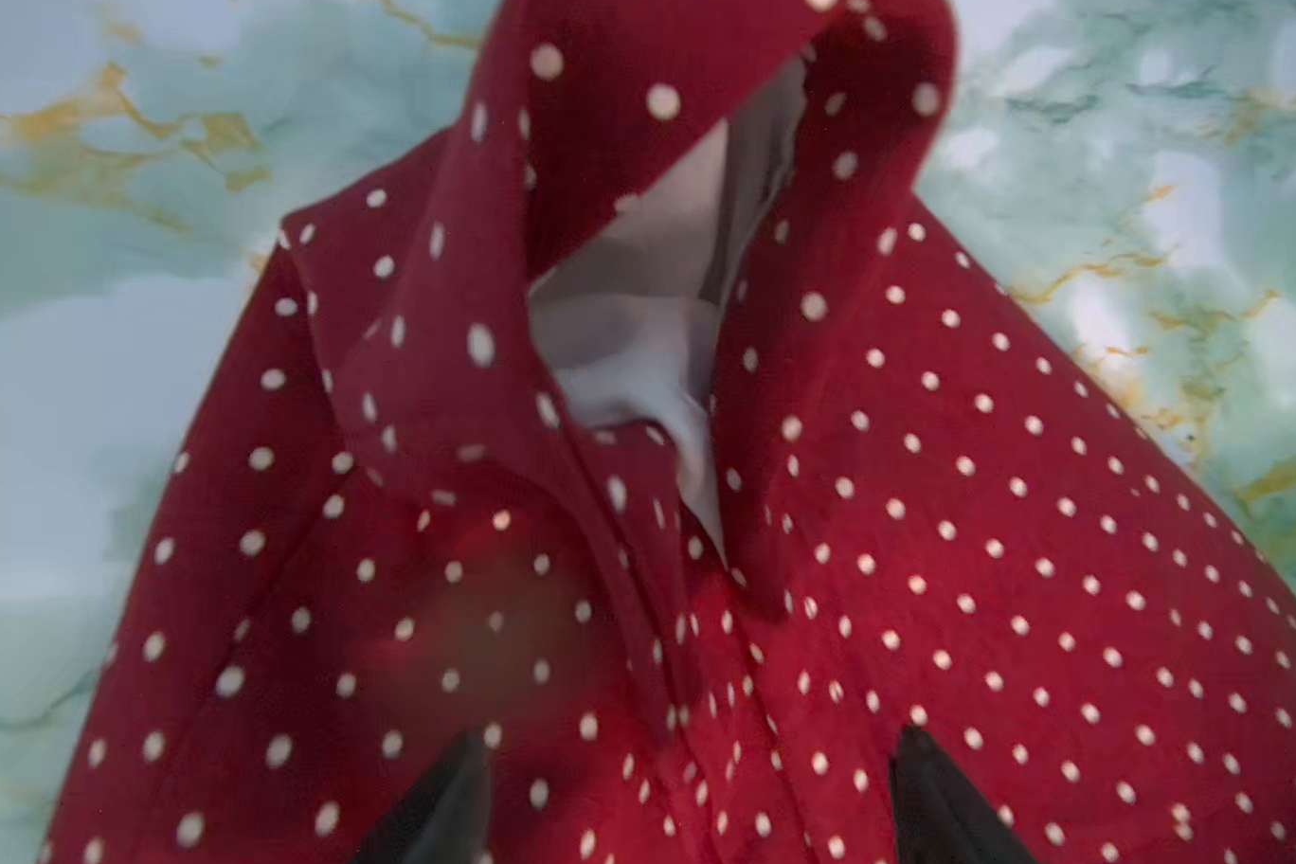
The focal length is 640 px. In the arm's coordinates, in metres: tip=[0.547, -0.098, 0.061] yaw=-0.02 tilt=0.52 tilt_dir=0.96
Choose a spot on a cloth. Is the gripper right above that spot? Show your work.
Cloth: pixel (423, 560)
Spot straight below the gripper: (640, 696)
Gap right in the picture ~ -0.037 m
Gap up in the picture ~ 0.025 m
Picture right, in the arm's axes = (cos(yaw), sin(yaw)) = (cos(-0.02), sin(-0.02)) = (1.000, -0.020)
Picture up, in the arm's axes = (-sin(yaw), cos(yaw)) = (0.020, 1.000)
Move = gap right * picture right + gap up * picture up = -0.037 * (1.000, -0.020) + 0.025 * (0.020, 1.000) = (-0.036, 0.026) m
Target = tip + move = (0.547, -0.098) + (-0.036, 0.026) = (0.511, -0.072) m
Length of the move = sqrt((-0.036)**2 + 0.026**2) = 0.044 m
Lined up (within 0.02 m)? 0.044 >= 0.02, so no
